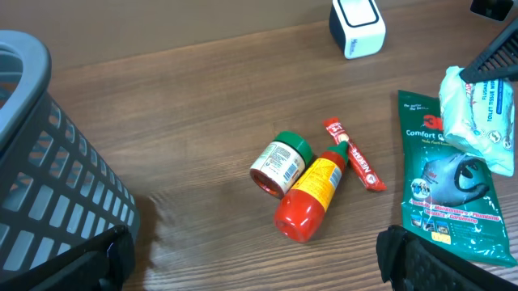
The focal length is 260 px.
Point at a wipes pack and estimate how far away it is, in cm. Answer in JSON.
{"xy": [477, 104], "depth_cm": 28.8}
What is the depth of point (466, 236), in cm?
35.2
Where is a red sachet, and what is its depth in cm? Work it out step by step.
Position in the image: (371, 181)
Opposite edges: (328, 120), (379, 191)
Span in pixels = sqrt((379 - 328)^2 + (191 - 120)^2) = 87 px
Real span: about 14.9 cm
Depth = focal length * real span / span in pixels = 260 * 14.9 / 87 = 44.5 cm
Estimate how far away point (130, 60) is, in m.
0.617
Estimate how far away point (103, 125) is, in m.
0.517
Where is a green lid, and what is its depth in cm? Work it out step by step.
Position in the image: (288, 137)
Opposite edges: (280, 133), (312, 157)
Span in pixels = sqrt((312 - 280)^2 + (157 - 133)^2) = 40 px
Real span: about 6.2 cm
Depth = focal length * real span / span in pixels = 260 * 6.2 / 40 = 40.3 cm
